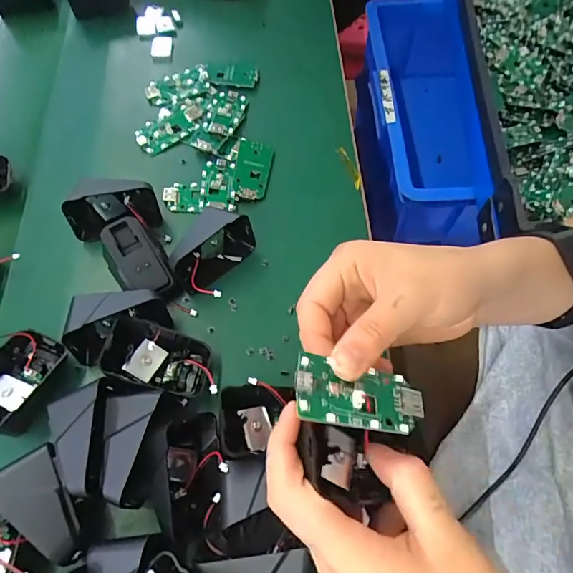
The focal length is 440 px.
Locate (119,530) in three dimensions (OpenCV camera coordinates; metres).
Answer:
(-0.105, 0.153, 0.274)

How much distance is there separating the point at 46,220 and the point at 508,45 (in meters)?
0.581

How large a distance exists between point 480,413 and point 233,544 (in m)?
0.227

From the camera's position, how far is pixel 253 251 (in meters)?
0.364

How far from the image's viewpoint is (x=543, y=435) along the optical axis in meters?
0.319

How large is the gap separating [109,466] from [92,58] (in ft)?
1.422

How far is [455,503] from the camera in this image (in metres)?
0.346

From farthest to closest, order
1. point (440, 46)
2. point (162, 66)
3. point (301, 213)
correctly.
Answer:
point (440, 46)
point (162, 66)
point (301, 213)

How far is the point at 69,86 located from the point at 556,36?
602mm

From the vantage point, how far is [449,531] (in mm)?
188

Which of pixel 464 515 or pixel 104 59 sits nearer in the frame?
pixel 464 515

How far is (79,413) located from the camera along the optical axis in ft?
0.877

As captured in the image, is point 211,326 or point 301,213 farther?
point 301,213

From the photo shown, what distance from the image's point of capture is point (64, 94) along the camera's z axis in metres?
0.463

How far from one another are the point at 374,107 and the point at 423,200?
7.38 inches

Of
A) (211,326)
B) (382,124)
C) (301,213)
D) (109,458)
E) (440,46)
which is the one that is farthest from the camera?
(440,46)

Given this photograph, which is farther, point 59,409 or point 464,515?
point 464,515

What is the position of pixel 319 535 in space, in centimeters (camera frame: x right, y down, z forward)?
(1.4, 10.3, 18.1)

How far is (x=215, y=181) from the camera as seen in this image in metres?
0.387

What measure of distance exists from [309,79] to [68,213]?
27.2 centimetres

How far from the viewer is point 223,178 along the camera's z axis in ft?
1.282

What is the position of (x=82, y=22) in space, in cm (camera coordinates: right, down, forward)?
(-22.7, -29.4, 48.6)

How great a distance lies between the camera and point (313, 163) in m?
0.412
